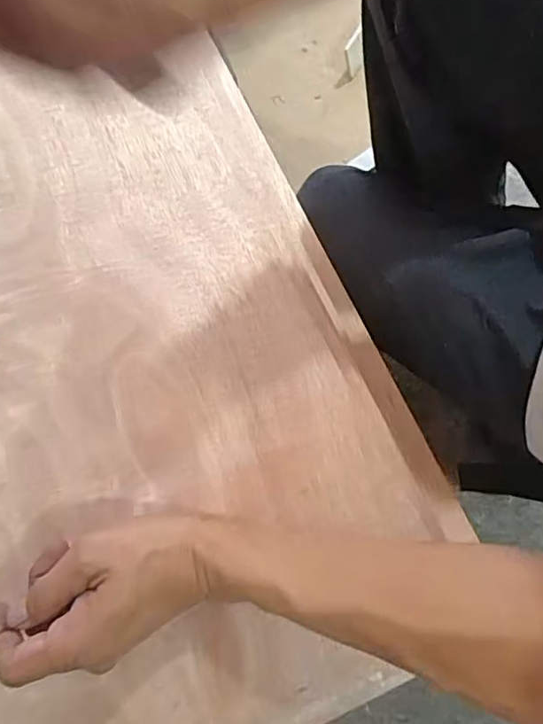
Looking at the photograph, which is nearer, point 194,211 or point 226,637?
point 226,637

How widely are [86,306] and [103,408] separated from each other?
0.08 meters

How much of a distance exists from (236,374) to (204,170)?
0.544 ft

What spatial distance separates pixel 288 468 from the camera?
385mm

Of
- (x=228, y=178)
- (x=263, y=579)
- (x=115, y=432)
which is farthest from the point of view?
(x=228, y=178)

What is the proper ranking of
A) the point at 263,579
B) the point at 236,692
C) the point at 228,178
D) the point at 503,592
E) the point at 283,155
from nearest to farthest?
the point at 503,592, the point at 263,579, the point at 236,692, the point at 228,178, the point at 283,155

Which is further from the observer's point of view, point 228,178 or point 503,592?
point 228,178

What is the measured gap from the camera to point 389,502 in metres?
0.38

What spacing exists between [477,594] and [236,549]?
0.13 meters

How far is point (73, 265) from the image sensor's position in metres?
0.42

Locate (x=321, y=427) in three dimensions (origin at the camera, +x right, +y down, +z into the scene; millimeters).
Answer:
(35, 46, 394)

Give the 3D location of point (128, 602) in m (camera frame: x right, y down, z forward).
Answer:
(-0.076, 0.128, 0.305)

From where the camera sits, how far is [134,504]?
1.248 ft

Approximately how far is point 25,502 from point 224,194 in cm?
26.6

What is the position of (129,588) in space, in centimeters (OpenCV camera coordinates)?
(-7.6, 12.2, 30.6)

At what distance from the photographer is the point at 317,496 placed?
37.8 centimetres

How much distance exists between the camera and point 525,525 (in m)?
0.70

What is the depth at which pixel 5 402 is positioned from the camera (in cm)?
40.2

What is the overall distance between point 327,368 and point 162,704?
0.24 metres

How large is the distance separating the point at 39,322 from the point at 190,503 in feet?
0.57

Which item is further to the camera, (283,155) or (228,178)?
(283,155)

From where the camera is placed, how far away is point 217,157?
0.44 m

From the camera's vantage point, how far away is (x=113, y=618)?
0.30 m
